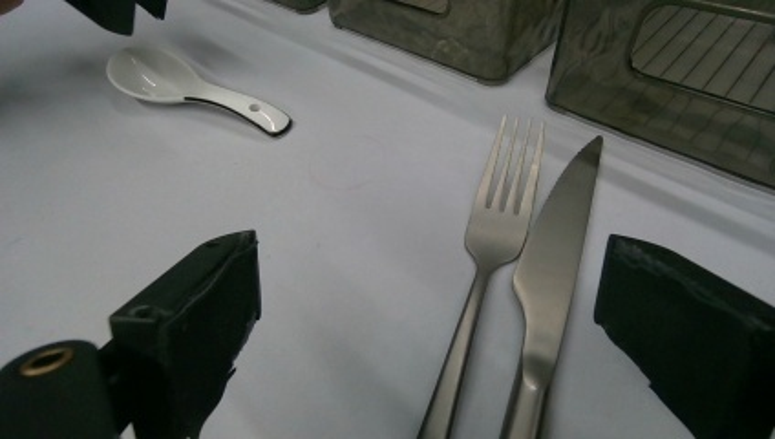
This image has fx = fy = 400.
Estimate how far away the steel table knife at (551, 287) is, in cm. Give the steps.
Physical size ~ 2.0 cm
Edge pixels: (515, 280), (572, 292)
Size in pixels = sqrt((572 - 515)**2 + (292 - 280)**2) = 58 px
Depth = focal length * physical size / size in pixels = 400 * 2.0 / 58 = 13.8 cm
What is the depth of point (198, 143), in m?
0.223
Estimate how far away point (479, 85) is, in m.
0.224
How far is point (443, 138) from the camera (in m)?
0.200
